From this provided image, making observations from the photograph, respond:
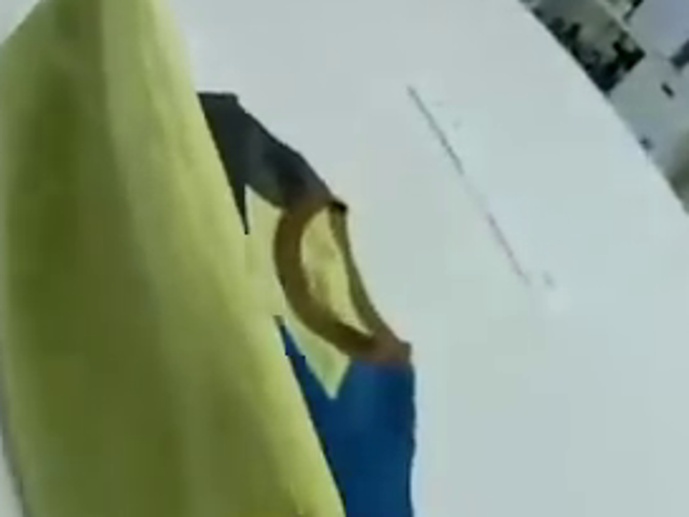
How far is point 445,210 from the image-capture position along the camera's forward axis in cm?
45.9

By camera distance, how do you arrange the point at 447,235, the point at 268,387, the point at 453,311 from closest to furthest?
the point at 268,387 < the point at 453,311 < the point at 447,235

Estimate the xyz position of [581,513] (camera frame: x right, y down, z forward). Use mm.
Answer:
(180, 187, 340)

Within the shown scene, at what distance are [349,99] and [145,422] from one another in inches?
16.00

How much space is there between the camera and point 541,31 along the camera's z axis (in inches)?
40.09

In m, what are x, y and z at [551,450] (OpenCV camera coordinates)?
(0.156, 0.141, 0.361)

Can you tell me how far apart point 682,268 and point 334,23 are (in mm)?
592

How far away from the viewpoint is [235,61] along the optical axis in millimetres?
446

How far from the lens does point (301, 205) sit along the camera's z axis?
0.372 meters

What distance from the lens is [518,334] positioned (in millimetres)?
414

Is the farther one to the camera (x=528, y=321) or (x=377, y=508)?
(x=528, y=321)

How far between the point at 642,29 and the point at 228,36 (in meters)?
2.263

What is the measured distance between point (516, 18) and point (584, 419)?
861 millimetres

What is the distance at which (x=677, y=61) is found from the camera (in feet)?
6.426

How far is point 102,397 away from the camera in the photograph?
15.4 cm

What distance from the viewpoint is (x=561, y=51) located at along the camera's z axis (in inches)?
39.36

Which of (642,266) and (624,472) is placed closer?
(624,472)
